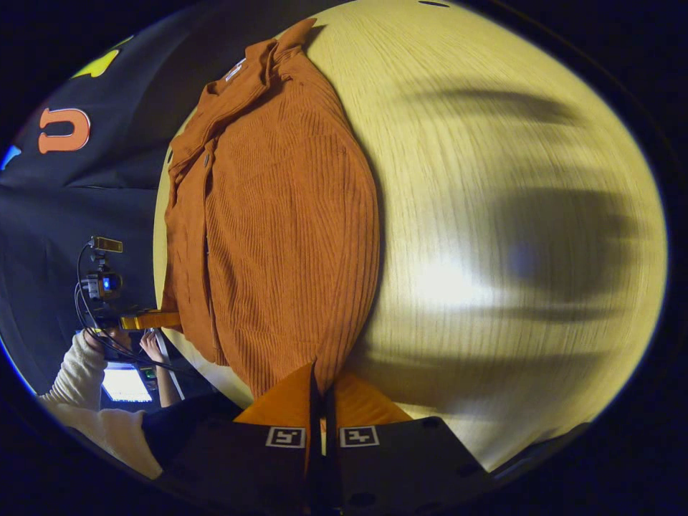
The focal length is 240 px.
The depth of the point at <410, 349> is 10.9cm.
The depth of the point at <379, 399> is 8.9cm.
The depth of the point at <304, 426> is 6.6cm.
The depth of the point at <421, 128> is 10.5cm.
